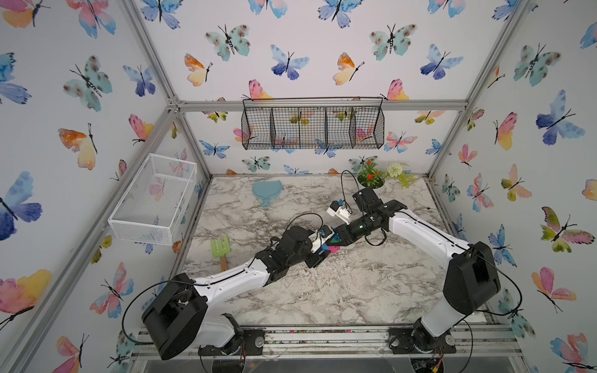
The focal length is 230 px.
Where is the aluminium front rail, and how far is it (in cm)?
(329, 343), 76.2 cm
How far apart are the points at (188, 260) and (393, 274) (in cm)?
80.8
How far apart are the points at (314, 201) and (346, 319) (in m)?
0.525
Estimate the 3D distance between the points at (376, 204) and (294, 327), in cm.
49.7
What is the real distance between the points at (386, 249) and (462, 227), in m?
0.368
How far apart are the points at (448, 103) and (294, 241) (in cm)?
84.4
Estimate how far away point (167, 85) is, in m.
0.879
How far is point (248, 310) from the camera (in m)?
0.820
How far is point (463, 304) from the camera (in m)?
0.467
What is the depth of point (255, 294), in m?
0.853
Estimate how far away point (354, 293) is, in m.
0.855
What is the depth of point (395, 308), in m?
0.826
